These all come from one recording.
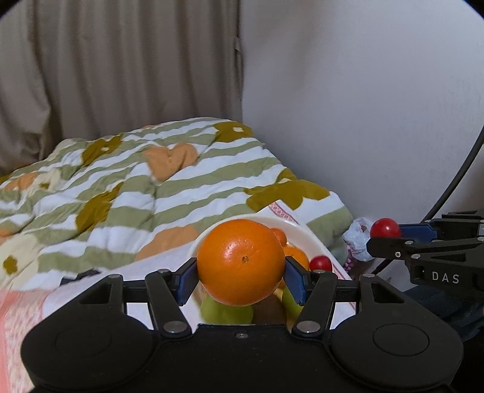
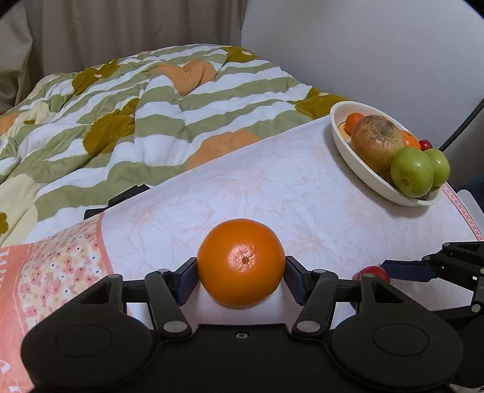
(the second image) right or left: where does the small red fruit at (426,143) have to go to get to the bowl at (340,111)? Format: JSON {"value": "left"}
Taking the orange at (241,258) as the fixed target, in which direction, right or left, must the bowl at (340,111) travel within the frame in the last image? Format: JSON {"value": "left"}
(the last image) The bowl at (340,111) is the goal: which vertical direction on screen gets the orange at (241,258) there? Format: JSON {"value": "up"}
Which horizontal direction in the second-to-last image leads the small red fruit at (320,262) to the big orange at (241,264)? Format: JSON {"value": "left"}
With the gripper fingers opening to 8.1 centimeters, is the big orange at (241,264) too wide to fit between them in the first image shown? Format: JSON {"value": false}
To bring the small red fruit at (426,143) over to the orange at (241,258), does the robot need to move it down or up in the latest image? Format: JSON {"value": "down"}
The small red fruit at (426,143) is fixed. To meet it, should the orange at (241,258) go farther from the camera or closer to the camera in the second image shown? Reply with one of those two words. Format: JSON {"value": "farther"}
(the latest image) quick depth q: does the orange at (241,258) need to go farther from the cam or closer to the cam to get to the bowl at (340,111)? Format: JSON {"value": "farther"}
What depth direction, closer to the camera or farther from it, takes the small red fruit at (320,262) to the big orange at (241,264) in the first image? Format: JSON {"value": "closer"}
